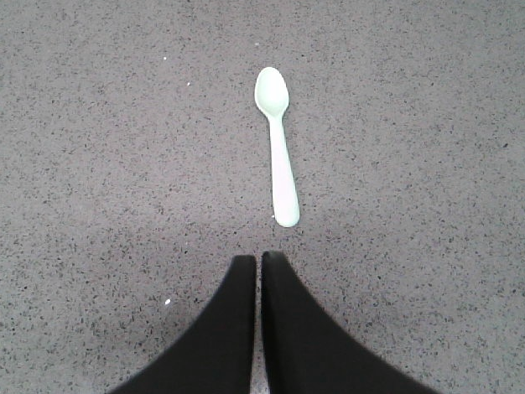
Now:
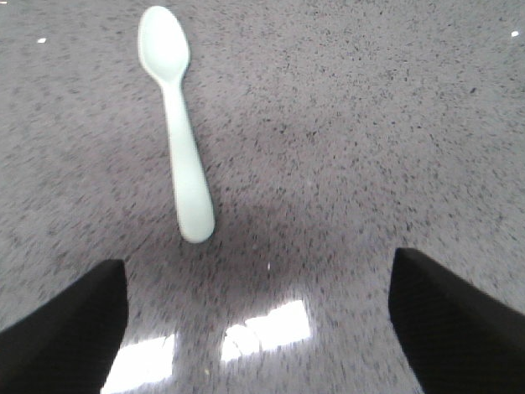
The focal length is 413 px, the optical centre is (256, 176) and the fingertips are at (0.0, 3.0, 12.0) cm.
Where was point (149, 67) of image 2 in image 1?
[261, 106]
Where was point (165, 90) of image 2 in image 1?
[271, 122]
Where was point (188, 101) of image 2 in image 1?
[285, 132]
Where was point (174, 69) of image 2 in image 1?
[278, 109]
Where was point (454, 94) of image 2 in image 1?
[490, 146]
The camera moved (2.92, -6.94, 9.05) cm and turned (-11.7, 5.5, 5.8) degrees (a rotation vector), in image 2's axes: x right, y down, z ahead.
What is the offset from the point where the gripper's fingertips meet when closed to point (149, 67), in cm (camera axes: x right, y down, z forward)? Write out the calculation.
Match in image 1: (261, 106)
Lens distortion: small
Corrected for the turn = (261, 106) rotated by (11.7, -5.5, -5.8) degrees = (208, 16)
Disparity in x = 208 − 149 = 59 px
Pixels from centre = 208 − 256 = -48 px
Depth = (focal length × move right − pixels from centre × move ahead) ÷ disparity = (413 × 2.92 − (-48) × 9.05) ÷ 59 = (1205.96 − (-434.4)) ÷ 59 = 1640.36 ÷ 59 = 27.8 cm
Right of the camera = (x − centre x) × depth ÷ focal length = (149 − 256) × 27.8 ÷ 413 = -7.2 cm
Down from the camera = (y − centre y) × depth ÷ focal length = (67 − 176) × 27.8 ÷ 413 = -7.3 cm
From the fingertips = (right, down, depth) − fingertips = (-7.2, -7.3, 27.8) − (0.0, 3.0, 12.0) = (-7.2, -10.3, 15.8) cm
Between the fingers? no
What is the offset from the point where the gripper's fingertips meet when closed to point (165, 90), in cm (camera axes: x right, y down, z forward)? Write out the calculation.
Match in image 1: (271, 122)
Lens distortion: small
Corrected for the turn = (271, 122) rotated by (11.7, -5.5, -5.8) degrees = (221, 33)
Disparity in y = 33 − 90 = -57 px
Pixels from centre = 33 − 176 = -143 px
Depth = (focal length × move down − pixels from centre × move ahead) ÷ disparity = (413 × (-6.94) − (-143) × 9.05) ÷ (-57) = (-2866.22 − (-1294.15)) ÷ (-57) = -1572.07 ÷ (-57) = 27.6 cm
Right of the camera = (x − centre x) × depth ÷ focal length = (165 − 256) × 27.6 ÷ 413 = -6.1 cm
Down from the camera = (y − centre y) × depth ÷ focal length = (90 − 176) × 27.6 ÷ 413 = -5.7 cm
From the fingertips = (right, down, depth) − fingertips = (-6.1, -5.7, 27.6) − (0.0, 3.0, 12.0) = (-6.1, -8.7, 15.6) cm
Between the fingers? no
